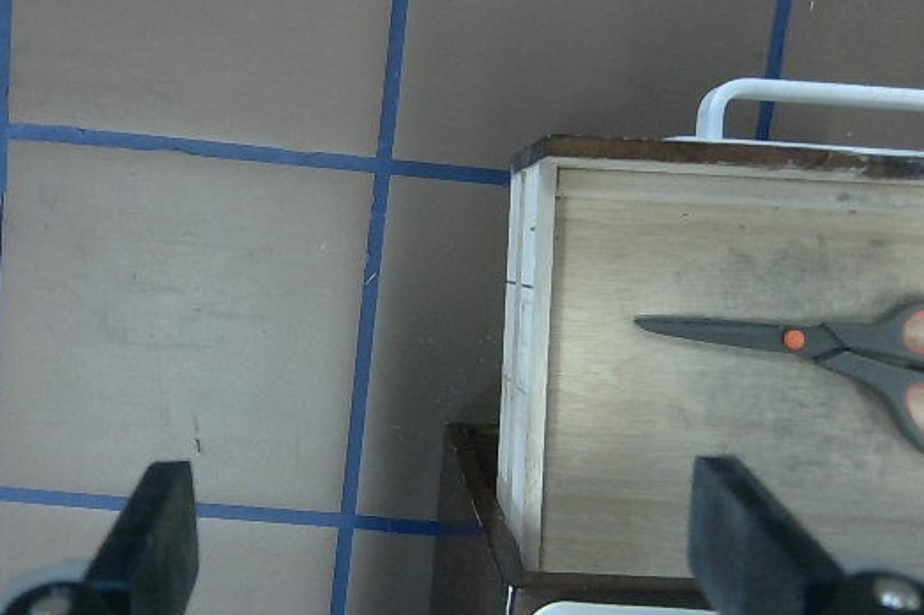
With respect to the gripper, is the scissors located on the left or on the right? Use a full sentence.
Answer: The scissors are positioned to the gripper's right.
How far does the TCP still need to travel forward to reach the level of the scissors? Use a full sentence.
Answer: The forward offset of the scissors from the gripper's fingertips along the tool axis is 257 millimetres.
